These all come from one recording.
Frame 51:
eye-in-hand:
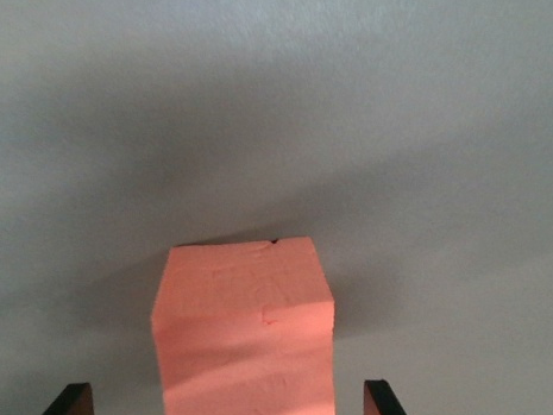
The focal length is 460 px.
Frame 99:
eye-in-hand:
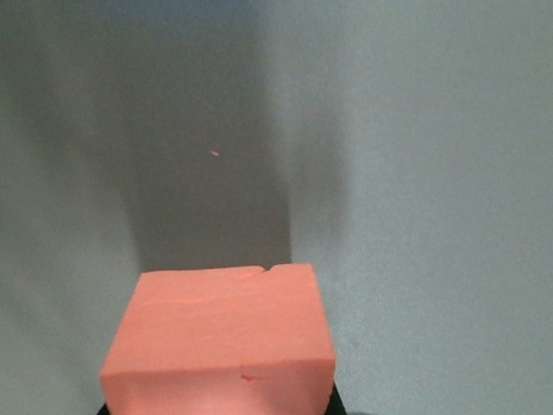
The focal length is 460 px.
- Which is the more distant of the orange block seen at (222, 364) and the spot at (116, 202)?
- The spot at (116, 202)
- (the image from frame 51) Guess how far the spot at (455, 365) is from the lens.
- 244 millimeters
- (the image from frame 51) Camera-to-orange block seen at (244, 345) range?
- 160 millimeters
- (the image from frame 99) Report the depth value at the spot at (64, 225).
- 205 millimeters
